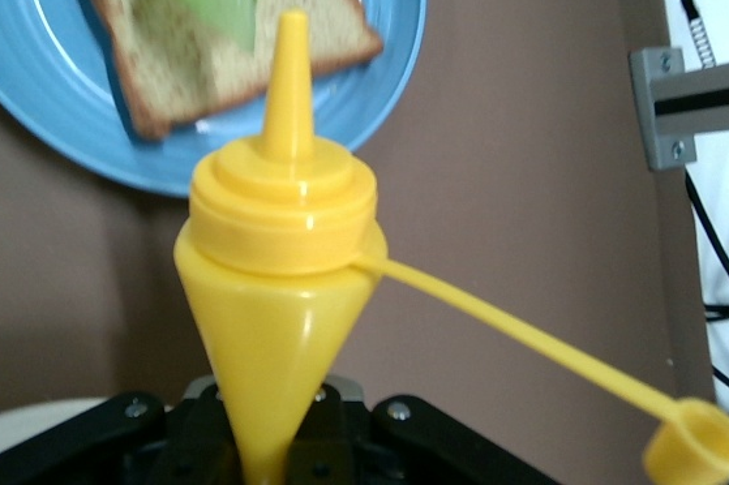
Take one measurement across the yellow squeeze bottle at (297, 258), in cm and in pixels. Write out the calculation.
Physical size ~ 3.7 cm
Edges: (189, 208), (370, 293)
Size in the image = sqrt((370 - 189)**2 + (293 - 208)**2) = 200 px
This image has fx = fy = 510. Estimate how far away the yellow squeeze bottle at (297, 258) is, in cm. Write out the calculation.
Depth = focal length * physical size / size in the image = 510 * 3.7 / 200 = 9.4 cm
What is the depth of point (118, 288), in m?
0.20
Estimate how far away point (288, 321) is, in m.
0.09
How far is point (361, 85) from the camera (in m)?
0.24
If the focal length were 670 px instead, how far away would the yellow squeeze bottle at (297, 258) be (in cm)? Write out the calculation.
Depth = focal length * physical size / size in the image = 670 * 3.7 / 200 = 12.4 cm
